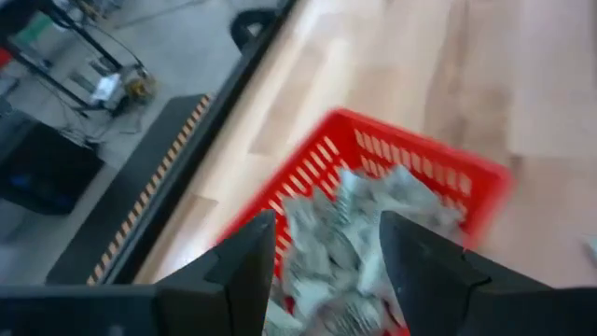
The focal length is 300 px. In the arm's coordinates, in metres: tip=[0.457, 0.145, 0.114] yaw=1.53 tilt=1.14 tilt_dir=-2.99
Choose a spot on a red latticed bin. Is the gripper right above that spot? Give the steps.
Red latticed bin: at (353, 143)
Where the gripper would land: (373, 290)
Gap right in the picture ≈ 0.005 m, after correcting for the viewing angle (in raw pixels, the point is left of the landing spot)
Gap up in the picture ≈ 0.094 m
Picture right, in the arm's axes = (cos(yaw), sin(yaw)) = (cos(1.53), sin(1.53)) = (0.041, 0.999)
Picture up, in the arm's axes = (-sin(yaw), cos(yaw)) = (-0.999, 0.041)
Move = gap right × picture right + gap up × picture up = 0.005 × (0.041, 0.999) + 0.094 × (-0.999, 0.041) = (-0.094, 0.009) m
Goal = tip + move = (0.457, 0.145) + (-0.094, 0.009) = (0.363, 0.154) m
Distance to move = √((-0.094)² + 0.009²) = 0.094 m
Lined up (within 0.02 m)? 0.094 ≥ 0.02, so no
